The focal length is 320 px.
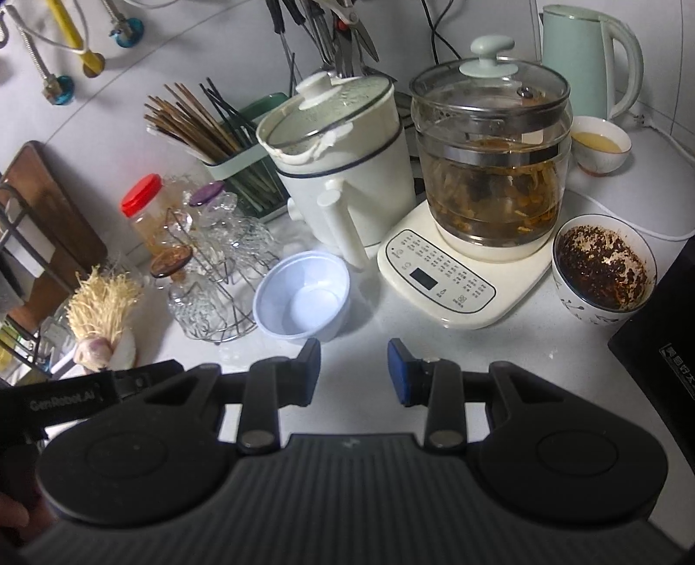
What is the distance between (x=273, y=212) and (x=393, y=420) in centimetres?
38.8

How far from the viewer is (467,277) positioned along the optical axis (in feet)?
1.043

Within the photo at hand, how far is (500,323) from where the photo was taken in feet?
1.021

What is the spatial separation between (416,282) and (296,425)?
198mm

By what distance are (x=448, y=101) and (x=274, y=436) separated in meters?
0.248

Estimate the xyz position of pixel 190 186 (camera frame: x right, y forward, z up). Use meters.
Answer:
(-0.268, 0.473, 0.133)

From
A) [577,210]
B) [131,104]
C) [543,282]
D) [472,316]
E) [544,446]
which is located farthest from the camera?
[131,104]

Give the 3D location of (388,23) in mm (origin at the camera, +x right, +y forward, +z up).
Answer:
(68, 479, 460)

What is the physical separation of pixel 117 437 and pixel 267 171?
486mm

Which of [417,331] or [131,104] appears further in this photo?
[131,104]

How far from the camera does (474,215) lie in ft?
0.933

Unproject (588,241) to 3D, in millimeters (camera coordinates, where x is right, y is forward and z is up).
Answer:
(268, 293, 29)

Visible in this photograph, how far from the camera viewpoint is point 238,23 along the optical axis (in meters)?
0.397

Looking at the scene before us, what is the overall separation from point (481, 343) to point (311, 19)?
0.480 m

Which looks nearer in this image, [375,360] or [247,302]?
[375,360]

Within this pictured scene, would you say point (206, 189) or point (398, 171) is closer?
point (398, 171)

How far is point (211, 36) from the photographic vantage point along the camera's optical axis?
1.294ft

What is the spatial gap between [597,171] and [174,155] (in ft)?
2.342

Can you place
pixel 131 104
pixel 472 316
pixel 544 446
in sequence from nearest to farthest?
pixel 544 446 < pixel 472 316 < pixel 131 104

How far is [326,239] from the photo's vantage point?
17.26 inches

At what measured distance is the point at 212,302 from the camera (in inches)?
14.43

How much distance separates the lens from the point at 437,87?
238mm

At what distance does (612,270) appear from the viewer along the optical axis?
0.278 metres
